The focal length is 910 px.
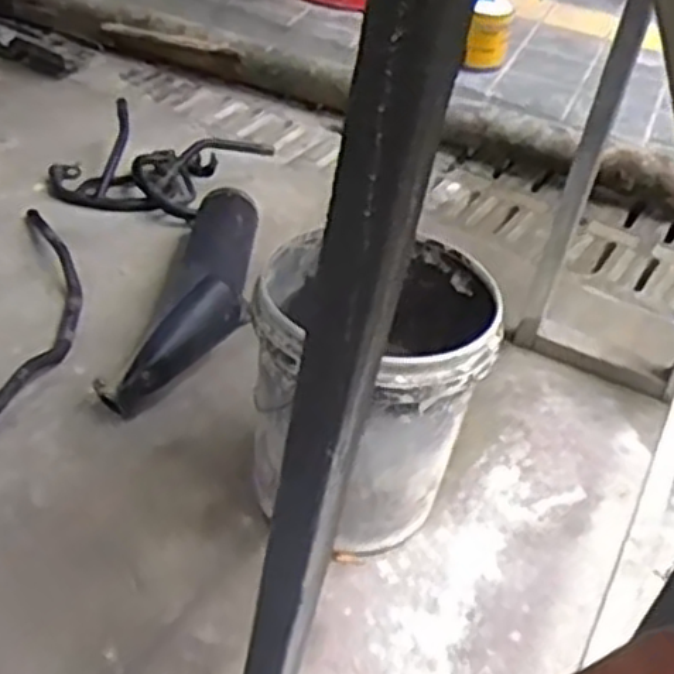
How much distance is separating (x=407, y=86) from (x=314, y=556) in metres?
0.367

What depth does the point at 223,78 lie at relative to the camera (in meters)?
2.312

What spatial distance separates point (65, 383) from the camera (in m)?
1.439

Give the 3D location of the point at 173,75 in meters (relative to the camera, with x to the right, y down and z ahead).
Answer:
(-0.415, -0.660, 2.326)

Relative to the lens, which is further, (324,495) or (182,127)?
(182,127)

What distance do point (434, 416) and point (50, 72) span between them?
1703 millimetres

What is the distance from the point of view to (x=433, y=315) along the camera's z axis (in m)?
1.248

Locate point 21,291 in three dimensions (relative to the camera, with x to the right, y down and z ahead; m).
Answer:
(-0.561, -0.080, 1.615)

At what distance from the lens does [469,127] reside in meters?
2.132

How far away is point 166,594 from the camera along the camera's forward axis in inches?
45.24

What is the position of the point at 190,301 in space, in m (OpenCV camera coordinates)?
(-0.231, -0.055, 1.429)

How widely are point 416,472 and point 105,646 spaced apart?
439 mm

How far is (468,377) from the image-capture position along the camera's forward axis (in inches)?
41.60

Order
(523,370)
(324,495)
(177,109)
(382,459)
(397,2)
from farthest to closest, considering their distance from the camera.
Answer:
(177,109), (523,370), (382,459), (324,495), (397,2)

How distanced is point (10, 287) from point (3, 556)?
0.600 meters

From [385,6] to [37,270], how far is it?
1.354 meters

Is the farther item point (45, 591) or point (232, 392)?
point (232, 392)

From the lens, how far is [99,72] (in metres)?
2.310

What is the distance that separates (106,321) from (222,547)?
20.55 inches

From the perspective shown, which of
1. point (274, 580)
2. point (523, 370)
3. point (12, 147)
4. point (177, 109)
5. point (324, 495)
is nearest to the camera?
point (324, 495)

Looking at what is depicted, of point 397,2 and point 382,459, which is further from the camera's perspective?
point 382,459

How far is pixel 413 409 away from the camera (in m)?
1.057

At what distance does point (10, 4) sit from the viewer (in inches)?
98.33
